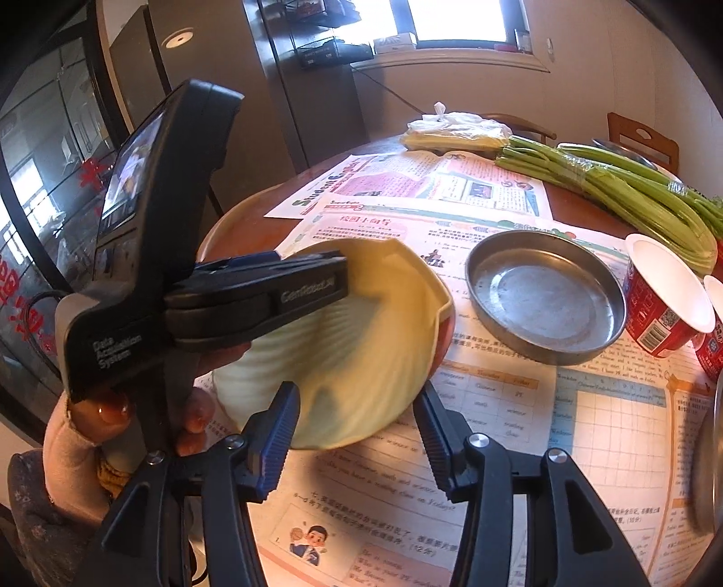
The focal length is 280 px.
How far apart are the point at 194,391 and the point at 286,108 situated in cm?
89.4

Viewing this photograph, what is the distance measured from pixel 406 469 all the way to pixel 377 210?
274 millimetres

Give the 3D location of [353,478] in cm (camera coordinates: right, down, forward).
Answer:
(-0.3, 8.7, 13.1)

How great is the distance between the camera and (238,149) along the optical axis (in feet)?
2.54

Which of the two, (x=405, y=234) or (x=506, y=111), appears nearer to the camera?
(x=405, y=234)

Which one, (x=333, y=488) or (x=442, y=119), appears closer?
(x=333, y=488)

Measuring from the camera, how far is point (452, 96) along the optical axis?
2.985 feet

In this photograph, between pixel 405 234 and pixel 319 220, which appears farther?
pixel 319 220

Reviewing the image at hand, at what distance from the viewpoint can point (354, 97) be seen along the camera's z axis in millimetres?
1000

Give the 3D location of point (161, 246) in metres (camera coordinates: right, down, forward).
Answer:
(-0.060, -0.021, 0.067)

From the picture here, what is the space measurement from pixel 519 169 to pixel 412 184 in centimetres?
19.1

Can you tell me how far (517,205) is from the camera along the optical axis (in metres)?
0.28

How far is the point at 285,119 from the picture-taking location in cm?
68.3

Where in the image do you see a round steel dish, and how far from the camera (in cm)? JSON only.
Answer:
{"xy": [542, 294], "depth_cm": 18.5}

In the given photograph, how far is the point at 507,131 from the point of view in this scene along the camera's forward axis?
0.42 metres

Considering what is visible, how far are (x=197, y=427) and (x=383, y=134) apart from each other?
144.9cm

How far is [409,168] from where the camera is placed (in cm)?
38.7

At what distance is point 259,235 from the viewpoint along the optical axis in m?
0.34

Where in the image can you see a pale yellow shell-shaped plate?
(362, 352)
